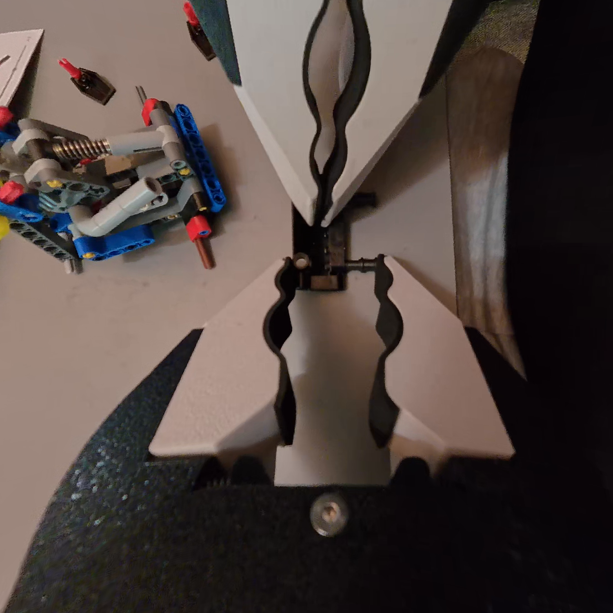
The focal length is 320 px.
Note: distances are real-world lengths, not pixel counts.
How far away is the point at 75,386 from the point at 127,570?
161 millimetres

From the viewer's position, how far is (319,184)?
0.12 metres

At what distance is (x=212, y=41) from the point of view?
8.4cm

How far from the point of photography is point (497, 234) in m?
0.15

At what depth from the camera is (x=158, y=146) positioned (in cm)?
13.8

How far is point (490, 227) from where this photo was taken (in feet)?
0.51

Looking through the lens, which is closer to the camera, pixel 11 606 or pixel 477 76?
pixel 11 606

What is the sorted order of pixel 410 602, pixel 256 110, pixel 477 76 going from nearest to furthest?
pixel 410 602, pixel 256 110, pixel 477 76

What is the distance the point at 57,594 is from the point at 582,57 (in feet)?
0.73

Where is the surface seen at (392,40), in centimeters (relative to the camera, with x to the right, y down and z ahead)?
(2.5, -7.5, 8.5)

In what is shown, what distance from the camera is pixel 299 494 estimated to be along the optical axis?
0.176ft

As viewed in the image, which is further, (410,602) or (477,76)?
(477,76)

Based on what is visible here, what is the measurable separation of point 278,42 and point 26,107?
0.22 meters

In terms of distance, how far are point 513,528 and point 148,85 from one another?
254mm

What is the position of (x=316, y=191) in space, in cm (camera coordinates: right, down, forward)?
(0.5, -4.5, 12.1)

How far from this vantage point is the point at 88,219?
144 millimetres

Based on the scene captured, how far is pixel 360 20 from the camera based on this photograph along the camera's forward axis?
85mm

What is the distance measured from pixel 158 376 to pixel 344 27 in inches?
7.91

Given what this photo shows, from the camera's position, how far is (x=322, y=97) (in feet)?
0.55

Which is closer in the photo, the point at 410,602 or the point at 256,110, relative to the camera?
the point at 410,602

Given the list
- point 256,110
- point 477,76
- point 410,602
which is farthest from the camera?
point 477,76

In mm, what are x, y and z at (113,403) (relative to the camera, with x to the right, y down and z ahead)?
(-97, 49, 172)

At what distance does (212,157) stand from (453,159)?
5.21 inches
